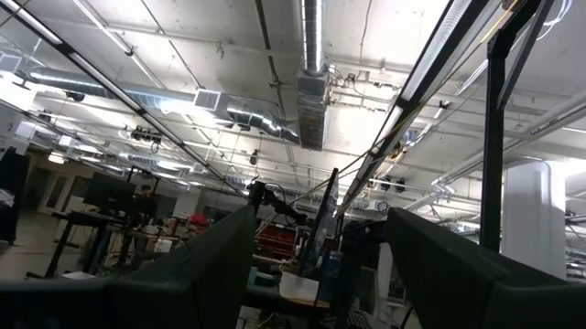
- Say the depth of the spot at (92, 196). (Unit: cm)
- about 323.5 cm
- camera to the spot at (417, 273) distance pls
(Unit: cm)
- about 8.3 cm
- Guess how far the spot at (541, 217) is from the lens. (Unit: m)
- about 2.665 m
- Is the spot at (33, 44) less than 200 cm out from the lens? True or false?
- false
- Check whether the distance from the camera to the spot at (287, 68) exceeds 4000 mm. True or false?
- false
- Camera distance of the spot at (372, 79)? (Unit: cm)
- about 269.5 cm
